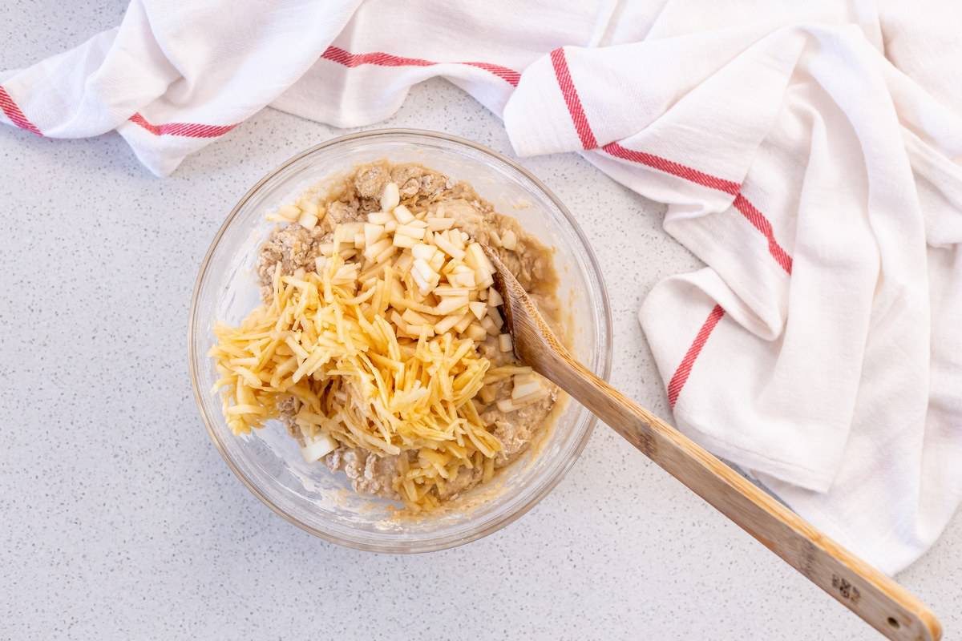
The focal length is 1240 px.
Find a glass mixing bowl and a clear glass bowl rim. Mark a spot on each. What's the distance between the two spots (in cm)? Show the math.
Glass mixing bowl: at (283, 453), depth ≈ 68.5 cm
Clear glass bowl rim: at (505, 517), depth ≈ 66.3 cm
Offset in the image plane ≈ 12.6 cm
Depth offset = 68.5 − 66.3 = 2.2 cm
Total distance = √(offset in the image plane² + depth offset²) = √(12.6² + 2.2²) = 12.8 cm
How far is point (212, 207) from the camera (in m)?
0.705
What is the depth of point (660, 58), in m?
0.680
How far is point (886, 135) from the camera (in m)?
0.672
